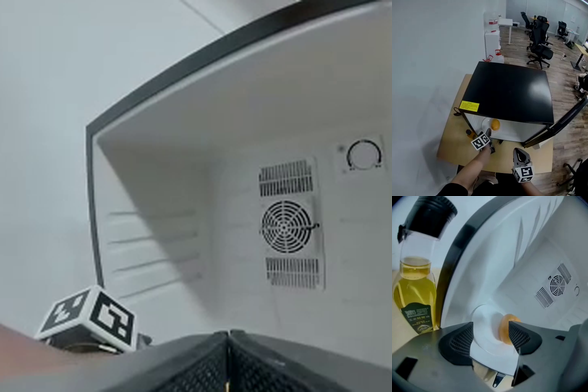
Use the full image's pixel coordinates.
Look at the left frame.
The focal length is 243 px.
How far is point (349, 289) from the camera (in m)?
0.308
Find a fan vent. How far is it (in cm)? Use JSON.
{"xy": [287, 226], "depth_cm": 35.3}
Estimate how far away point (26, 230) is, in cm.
44.4
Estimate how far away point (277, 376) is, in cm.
7.4
